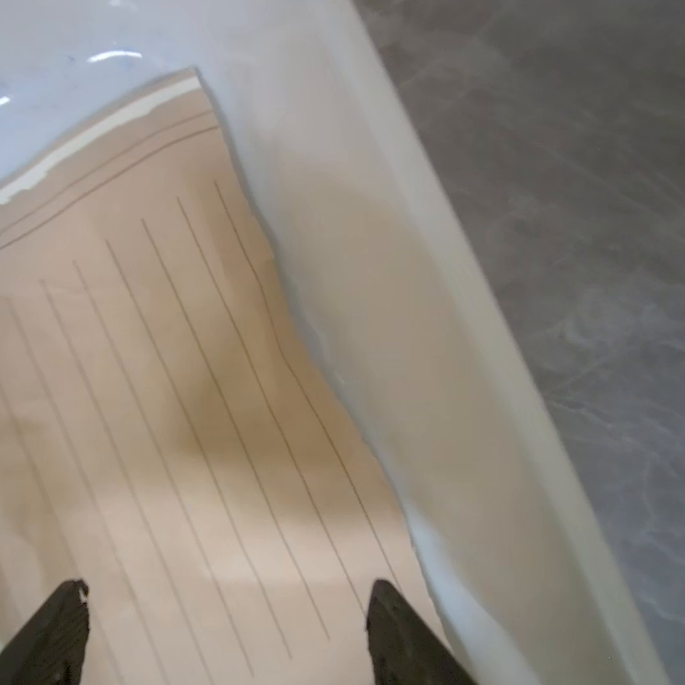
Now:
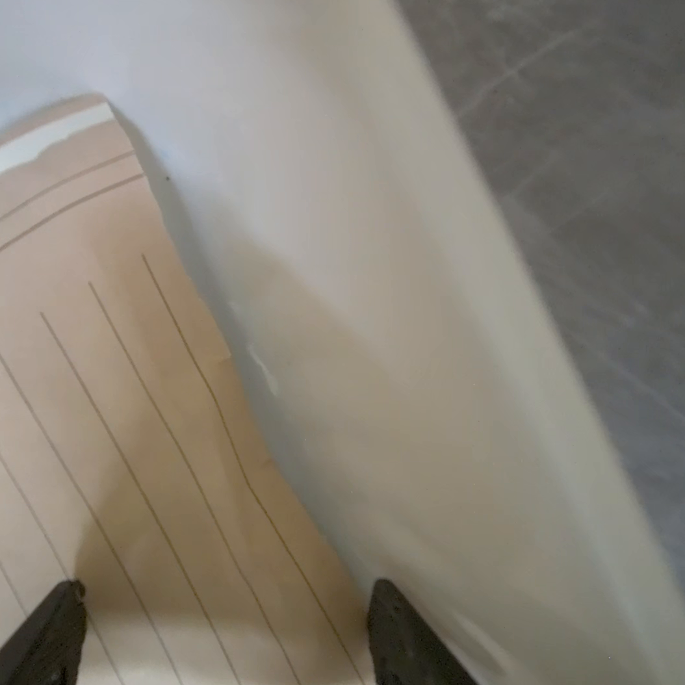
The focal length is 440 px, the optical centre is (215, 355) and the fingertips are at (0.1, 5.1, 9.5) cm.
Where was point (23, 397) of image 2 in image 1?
[124, 281]
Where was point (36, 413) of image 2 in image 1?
[132, 293]
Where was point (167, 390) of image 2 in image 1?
[226, 276]
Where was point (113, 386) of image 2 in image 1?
[188, 273]
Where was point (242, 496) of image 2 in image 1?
[278, 360]
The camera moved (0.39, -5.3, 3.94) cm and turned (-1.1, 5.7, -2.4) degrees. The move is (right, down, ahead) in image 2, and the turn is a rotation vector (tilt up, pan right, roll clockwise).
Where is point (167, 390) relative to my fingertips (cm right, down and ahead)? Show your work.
In image 1: (226, 276)
Lens distortion: small, but non-square pixels can throw off triangulation
Depth by eye ≈ 10.4 cm
Right of the camera = (x - centre x) · depth / focal length = (167 - 215) · 10.4 / 440 = -1.1 cm
Down from the camera = (y - centre y) · depth / focal length = (390 - 355) · 10.4 / 440 = 0.8 cm
From the fingertips = (right, down, depth) - fingertips = (-1.1, 0.8, 10.4) - (0.1, 5.1, 9.5) = (-1.2, -4.3, 0.9) cm
Between the fingers? no
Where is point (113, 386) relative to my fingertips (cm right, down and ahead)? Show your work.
In image 1: (188, 273)
Lens distortion: small, but non-square pixels can throw off triangulation
Depth by eye ≈ 10.3 cm
Right of the camera = (x - centre x) · depth / focal length = (113 - 215) · 10.3 / 440 = -2.4 cm
Down from the camera = (y - centre y) · depth / focal length = (386 - 355) · 10.3 / 440 = 0.7 cm
From the fingertips = (right, down, depth) - fingertips = (-2.4, 0.7, 10.3) - (0.1, 5.1, 9.5) = (-2.5, -4.4, 0.8) cm
Between the fingers? no
